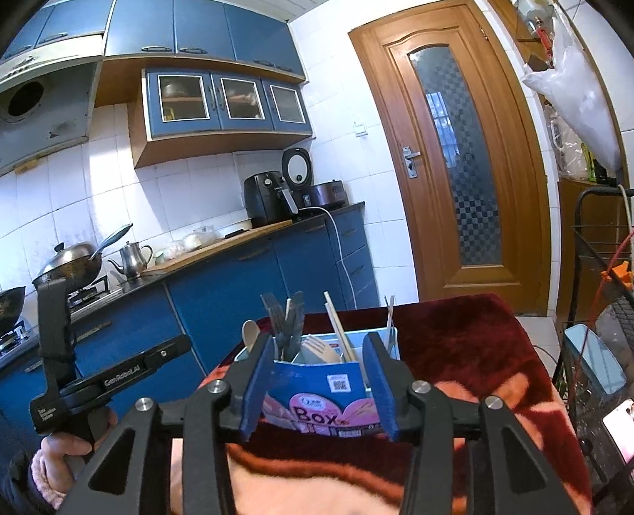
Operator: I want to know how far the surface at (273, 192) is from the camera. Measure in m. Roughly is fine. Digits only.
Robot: 1.26
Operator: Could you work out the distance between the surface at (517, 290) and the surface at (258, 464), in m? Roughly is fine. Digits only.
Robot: 1.50
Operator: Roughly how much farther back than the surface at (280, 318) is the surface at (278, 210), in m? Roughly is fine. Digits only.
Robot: 0.98
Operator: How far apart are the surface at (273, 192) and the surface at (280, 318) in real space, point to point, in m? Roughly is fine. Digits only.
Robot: 1.06
